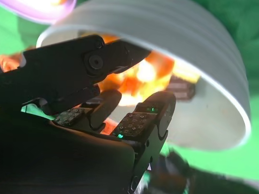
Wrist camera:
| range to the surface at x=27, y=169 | 6 centimetres |
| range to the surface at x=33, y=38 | 36 centimetres |
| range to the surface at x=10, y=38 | 40 centimetres |
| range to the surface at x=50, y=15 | 24 centimetres |
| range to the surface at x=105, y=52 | 12 centimetres |
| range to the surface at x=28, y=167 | 6 centimetres |
